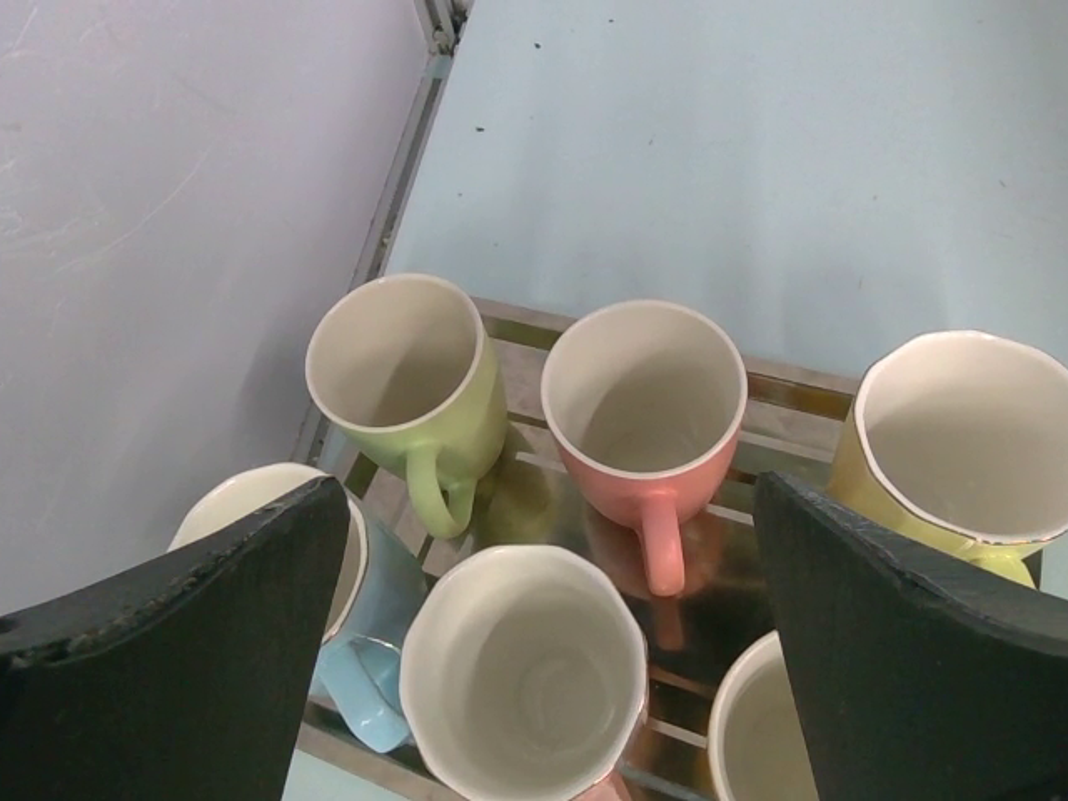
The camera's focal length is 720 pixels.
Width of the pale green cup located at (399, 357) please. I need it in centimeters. About 7.2 centimeters.
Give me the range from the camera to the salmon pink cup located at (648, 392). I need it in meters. The depth is 0.355 meters.
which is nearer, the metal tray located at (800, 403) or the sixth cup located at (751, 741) The sixth cup, it seems.
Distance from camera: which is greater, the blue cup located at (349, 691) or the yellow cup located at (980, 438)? The yellow cup lies farther out.
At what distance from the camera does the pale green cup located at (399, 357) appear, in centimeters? 37.0 centimeters from the camera.
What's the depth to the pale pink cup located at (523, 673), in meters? It's about 0.335 meters away.
